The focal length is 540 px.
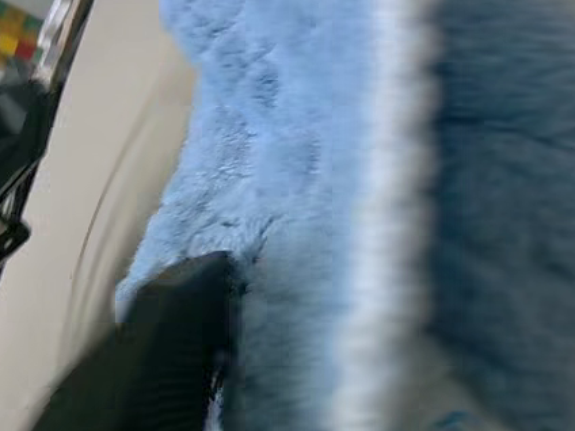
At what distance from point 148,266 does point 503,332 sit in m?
0.089

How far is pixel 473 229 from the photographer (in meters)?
0.064

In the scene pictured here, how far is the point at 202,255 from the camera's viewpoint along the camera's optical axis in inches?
3.86

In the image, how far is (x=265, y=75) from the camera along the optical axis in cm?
10.4

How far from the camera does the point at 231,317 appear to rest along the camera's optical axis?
0.089 metres

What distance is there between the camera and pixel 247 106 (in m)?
0.109

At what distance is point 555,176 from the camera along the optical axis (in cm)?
6.2

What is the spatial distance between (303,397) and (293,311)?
1.2cm

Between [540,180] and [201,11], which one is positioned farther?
[201,11]

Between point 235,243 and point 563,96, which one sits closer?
point 563,96

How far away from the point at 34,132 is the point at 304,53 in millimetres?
135

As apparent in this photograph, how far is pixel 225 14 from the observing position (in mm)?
109

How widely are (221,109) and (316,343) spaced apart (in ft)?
0.212

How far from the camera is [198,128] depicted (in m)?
0.127

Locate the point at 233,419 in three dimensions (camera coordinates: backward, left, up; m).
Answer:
(-0.077, 0.008, -0.029)

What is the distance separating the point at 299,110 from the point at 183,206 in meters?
0.045

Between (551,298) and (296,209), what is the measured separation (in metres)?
0.040

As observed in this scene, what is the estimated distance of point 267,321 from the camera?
0.266 feet

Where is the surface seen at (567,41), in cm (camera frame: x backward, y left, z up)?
(-6.3, -3.4, 2.1)

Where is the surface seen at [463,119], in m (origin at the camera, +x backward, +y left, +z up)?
(-0.066, -0.022, 0.012)

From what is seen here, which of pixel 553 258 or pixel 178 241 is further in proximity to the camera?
pixel 178 241
